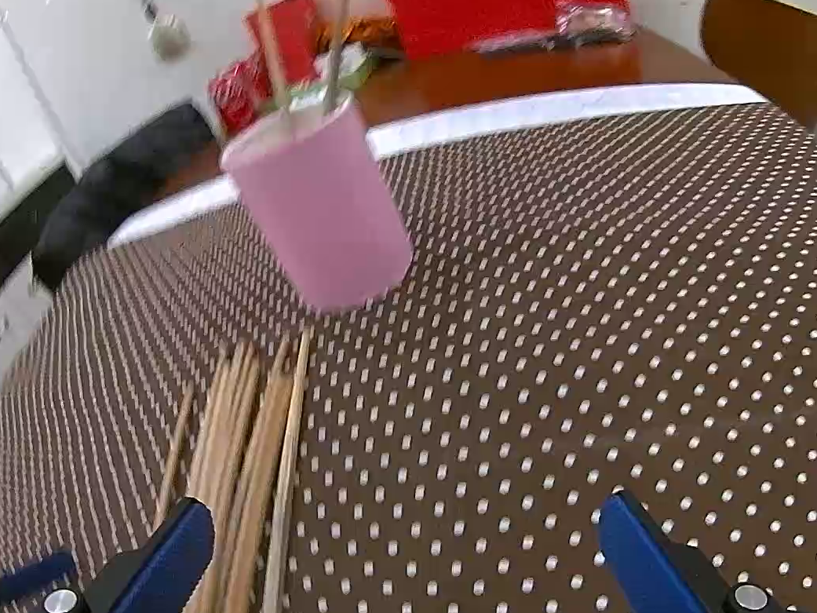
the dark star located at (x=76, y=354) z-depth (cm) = dark star not visible
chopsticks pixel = (x=240, y=522)
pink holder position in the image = (x=319, y=208)
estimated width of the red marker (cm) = no red marker in view
